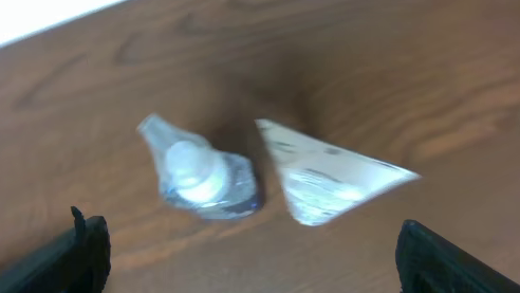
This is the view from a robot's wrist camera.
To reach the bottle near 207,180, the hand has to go left.
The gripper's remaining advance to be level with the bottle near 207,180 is 0.12 m.
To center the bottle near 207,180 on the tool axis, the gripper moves 0.03 m left and 0.06 m down.
